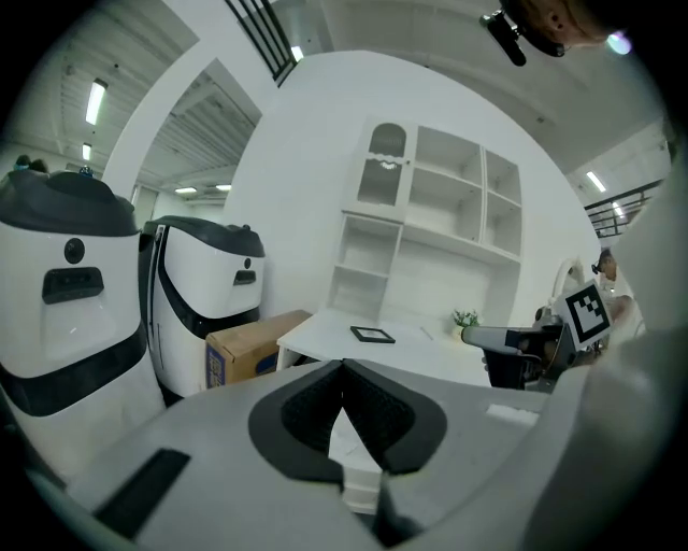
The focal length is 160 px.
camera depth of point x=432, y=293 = 92.8 centimetres
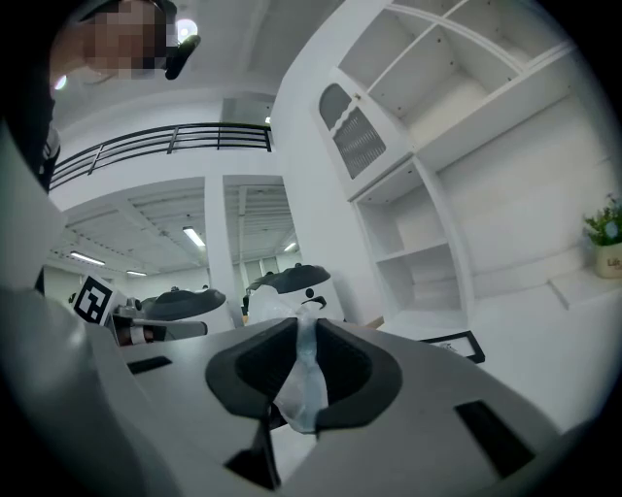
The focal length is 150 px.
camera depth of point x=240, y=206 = 258.0 centimetres
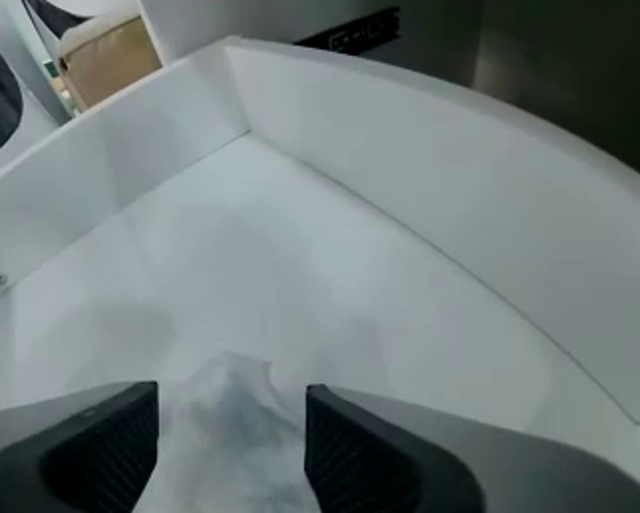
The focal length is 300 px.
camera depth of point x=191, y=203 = 20.2 centimetres
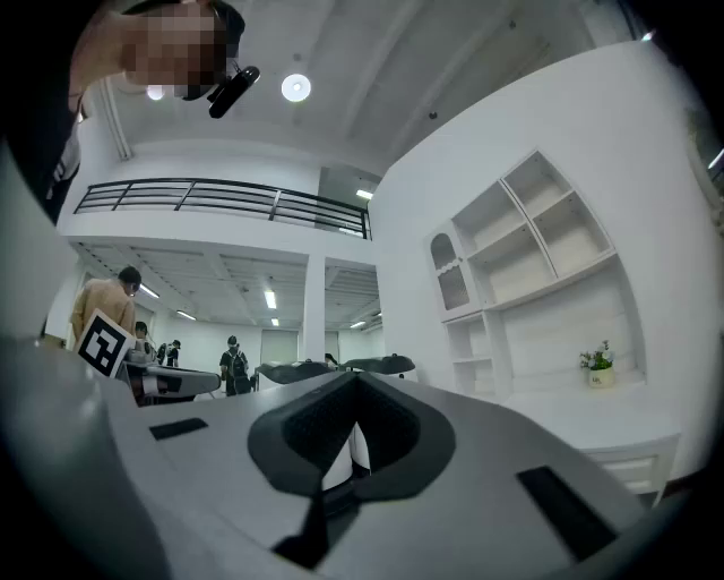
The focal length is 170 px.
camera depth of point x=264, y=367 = 100.6 centimetres
